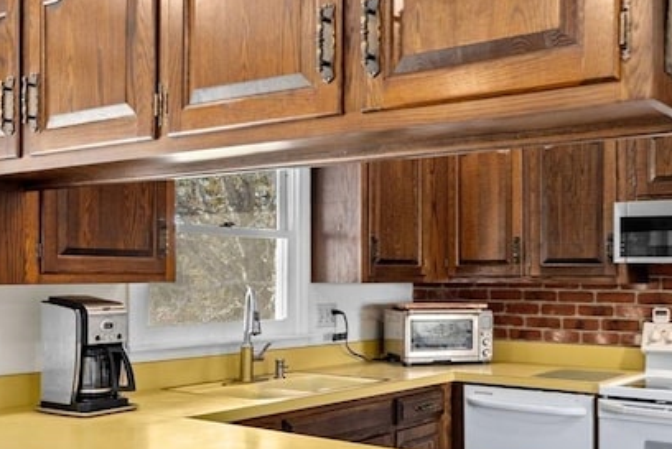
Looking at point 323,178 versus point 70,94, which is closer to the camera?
point 70,94

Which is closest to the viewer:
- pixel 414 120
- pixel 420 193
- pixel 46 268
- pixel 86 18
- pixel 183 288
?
pixel 414 120

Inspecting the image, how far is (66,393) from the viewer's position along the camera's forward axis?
2708mm

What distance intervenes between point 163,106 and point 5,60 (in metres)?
0.62

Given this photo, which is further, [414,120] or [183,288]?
[183,288]

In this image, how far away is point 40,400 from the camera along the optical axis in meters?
2.84

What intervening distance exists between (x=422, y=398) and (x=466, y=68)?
231cm

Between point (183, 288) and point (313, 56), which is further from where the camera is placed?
point (183, 288)

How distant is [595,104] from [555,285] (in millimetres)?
3018

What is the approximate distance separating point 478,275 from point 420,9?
8.75ft

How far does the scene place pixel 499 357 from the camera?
174 inches

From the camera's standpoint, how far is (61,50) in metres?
2.20

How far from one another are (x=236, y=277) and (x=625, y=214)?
65.8 inches

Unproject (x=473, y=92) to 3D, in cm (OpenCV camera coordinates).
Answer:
(24, -23, 152)

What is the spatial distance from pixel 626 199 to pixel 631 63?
8.32 ft

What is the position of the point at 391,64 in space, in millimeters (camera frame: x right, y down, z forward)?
(101, -291, 1623)

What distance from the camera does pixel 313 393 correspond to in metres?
3.08

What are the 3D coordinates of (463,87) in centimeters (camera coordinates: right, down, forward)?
(22, -24, 153)

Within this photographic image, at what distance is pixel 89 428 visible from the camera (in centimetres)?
247

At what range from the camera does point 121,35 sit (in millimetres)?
2057

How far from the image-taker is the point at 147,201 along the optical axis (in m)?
2.89

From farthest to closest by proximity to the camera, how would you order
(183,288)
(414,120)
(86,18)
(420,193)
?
(420,193) > (183,288) > (86,18) > (414,120)

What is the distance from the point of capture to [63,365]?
8.96 feet
